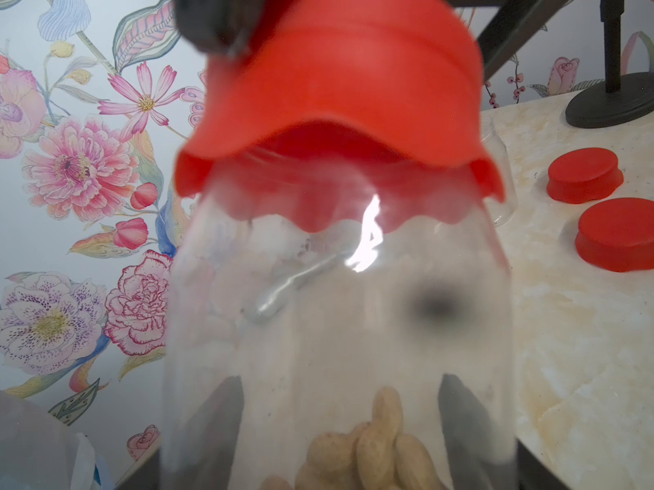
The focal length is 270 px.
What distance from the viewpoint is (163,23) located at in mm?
392

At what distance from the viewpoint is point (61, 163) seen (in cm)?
36.1

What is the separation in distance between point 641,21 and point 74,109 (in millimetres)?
850

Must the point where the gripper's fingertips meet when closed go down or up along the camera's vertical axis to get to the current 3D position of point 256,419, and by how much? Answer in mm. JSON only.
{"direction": "down", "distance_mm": 60}

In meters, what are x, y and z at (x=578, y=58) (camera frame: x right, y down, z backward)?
(0.484, -0.335, -0.489)

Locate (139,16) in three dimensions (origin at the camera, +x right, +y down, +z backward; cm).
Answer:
(-25.0, -28.9, -37.8)

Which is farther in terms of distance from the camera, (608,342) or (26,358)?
(26,358)

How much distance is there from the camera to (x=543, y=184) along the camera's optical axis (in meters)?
0.366

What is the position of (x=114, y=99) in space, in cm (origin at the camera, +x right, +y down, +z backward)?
(-28.0, -18.1, -37.8)

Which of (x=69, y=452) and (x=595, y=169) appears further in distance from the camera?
(x=595, y=169)

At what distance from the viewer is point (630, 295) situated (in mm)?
231

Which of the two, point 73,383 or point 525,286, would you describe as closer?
point 525,286

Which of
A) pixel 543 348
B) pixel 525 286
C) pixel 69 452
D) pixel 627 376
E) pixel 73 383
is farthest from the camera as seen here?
pixel 73 383

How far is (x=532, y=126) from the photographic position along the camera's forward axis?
46.2 centimetres

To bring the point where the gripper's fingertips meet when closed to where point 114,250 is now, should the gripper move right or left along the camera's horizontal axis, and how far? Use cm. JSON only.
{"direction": "left", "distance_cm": 30.0}

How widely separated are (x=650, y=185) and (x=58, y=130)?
2.286 feet

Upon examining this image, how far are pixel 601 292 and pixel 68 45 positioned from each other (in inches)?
25.27

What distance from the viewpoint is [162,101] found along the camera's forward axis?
0.405 meters

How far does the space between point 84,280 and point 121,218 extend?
0.089 m

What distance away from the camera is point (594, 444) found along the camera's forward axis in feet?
0.615

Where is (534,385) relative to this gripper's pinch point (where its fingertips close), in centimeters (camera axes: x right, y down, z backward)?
(17.3, 6.5, -13.3)

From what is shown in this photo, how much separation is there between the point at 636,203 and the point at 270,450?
0.378 m

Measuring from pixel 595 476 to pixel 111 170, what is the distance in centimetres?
56.9

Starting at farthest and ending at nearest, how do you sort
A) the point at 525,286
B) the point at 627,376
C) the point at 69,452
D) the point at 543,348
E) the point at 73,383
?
the point at 73,383 → the point at 525,286 → the point at 543,348 → the point at 69,452 → the point at 627,376

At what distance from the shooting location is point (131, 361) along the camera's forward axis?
1.418 ft

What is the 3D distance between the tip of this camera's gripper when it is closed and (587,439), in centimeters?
22.3

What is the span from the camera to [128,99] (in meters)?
0.386
